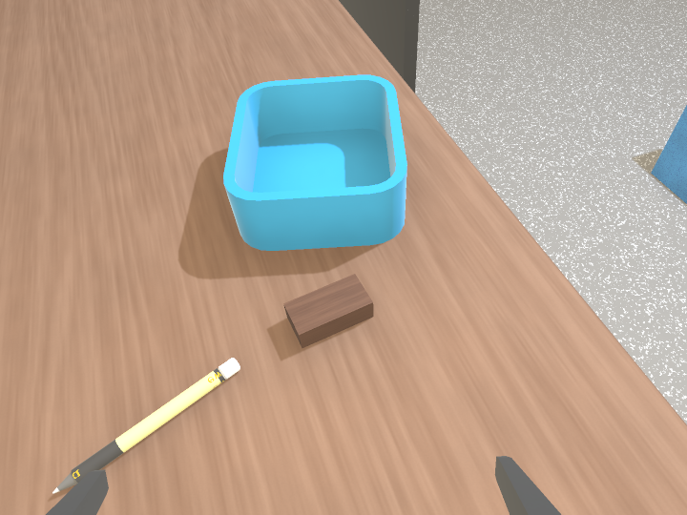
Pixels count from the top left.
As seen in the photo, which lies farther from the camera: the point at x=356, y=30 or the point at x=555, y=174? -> the point at x=555, y=174
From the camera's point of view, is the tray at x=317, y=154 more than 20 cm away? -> yes
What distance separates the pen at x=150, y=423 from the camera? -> 25.2 cm
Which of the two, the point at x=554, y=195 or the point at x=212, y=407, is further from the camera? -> the point at x=554, y=195
